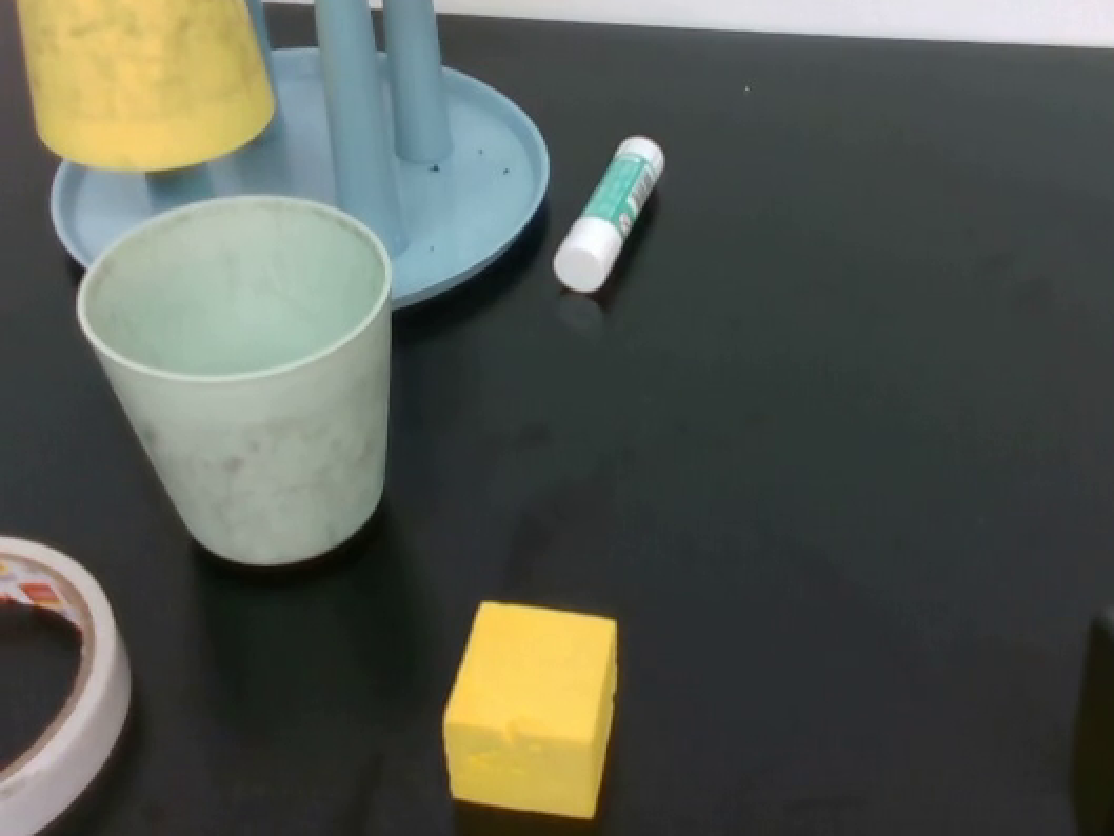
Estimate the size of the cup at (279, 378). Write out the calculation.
Real size ~ 9.9 cm
Endpoints: (191, 205), (356, 529)
Apparent size = sqrt((356 - 191)**2 + (529 - 205)**2) = 364 px
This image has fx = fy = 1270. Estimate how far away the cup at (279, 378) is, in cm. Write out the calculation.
Distance = focal length * real size / apparent size = 1270 * 9.9 / 364 = 34.5 cm
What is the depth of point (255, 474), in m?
0.322
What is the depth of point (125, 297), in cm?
32.7
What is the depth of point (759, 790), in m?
0.308
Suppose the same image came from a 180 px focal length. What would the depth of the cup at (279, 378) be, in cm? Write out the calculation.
Distance = focal length * real size / apparent size = 180 * 9.9 / 364 = 4.9 cm
